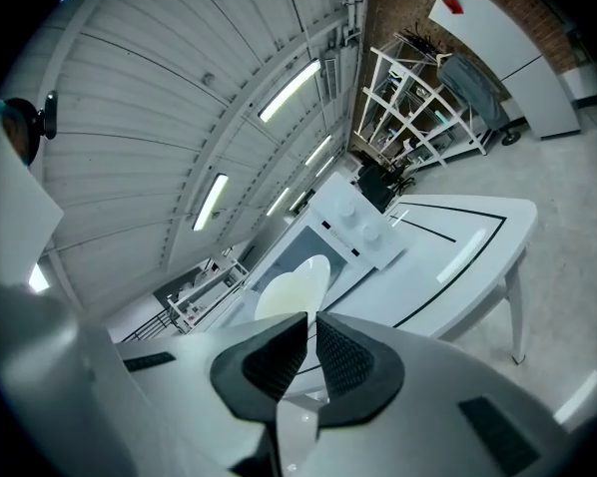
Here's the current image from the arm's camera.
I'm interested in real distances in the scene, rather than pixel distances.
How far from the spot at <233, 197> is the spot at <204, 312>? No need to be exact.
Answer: 2.6 meters or so.
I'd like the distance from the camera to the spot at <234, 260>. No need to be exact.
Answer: I'd estimate 4.0 meters.
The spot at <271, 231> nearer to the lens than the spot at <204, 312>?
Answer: no
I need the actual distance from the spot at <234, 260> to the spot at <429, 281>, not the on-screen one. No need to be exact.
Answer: ~4.3 meters
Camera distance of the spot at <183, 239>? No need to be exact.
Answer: About 2.9 meters from the camera.
